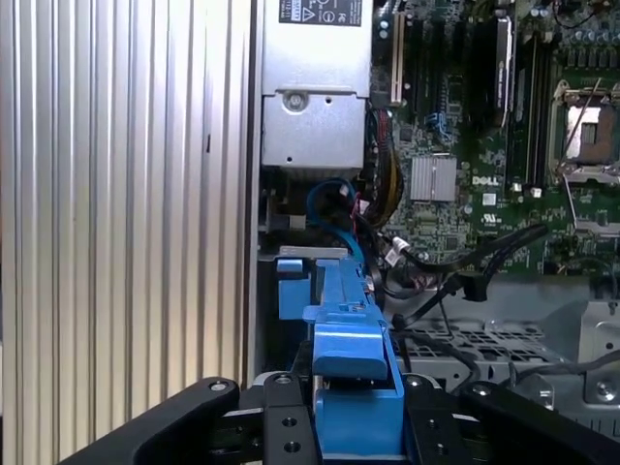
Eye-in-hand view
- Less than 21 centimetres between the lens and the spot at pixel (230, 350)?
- No
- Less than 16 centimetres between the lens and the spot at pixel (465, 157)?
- No
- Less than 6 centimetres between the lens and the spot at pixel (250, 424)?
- No
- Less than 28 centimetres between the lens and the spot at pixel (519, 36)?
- No
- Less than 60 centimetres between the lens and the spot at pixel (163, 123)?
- Yes
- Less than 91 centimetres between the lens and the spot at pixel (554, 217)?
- Yes
